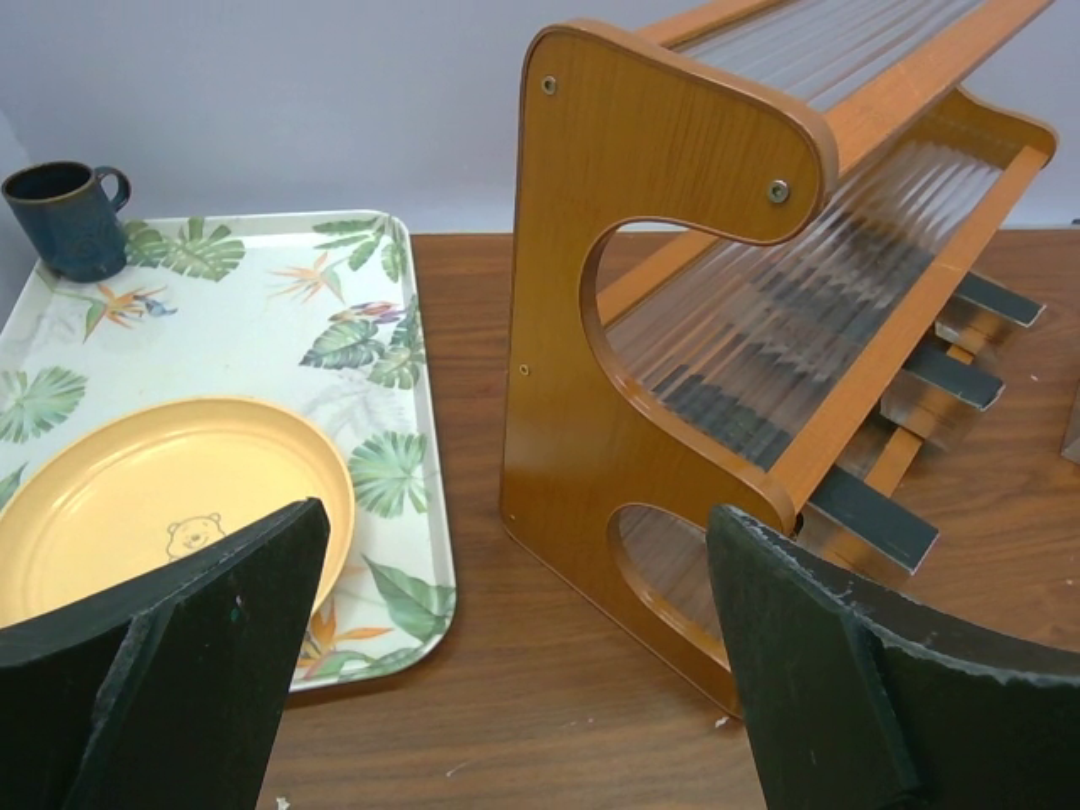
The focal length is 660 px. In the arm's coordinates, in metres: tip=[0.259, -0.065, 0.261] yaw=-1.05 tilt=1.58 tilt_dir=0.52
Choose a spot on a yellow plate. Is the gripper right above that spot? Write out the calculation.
Yellow plate: at (174, 476)
Where the gripper would land: (498, 790)
Offset right in the image ≈ -0.219 m
Offset up in the image ≈ 0.174 m
Image right, in the arm's axes = (cos(yaw), sin(yaw)) = (cos(-1.05), sin(-1.05)) = (0.498, -0.867)
Image up, in the arm's axes = (-sin(yaw), cos(yaw)) = (0.867, 0.498)
Move = offset right × image right + offset up × image up = -0.219 × (0.498, -0.867) + 0.174 × (0.867, 0.498) = (0.042, 0.277) m
Target = tip + move = (0.259, -0.065) + (0.042, 0.277) = (0.301, 0.212) m
Length of the move = √(0.042² + 0.277²) = 0.280 m
Lined up (within 0.02 m)? 0.280 ≥ 0.02, so no
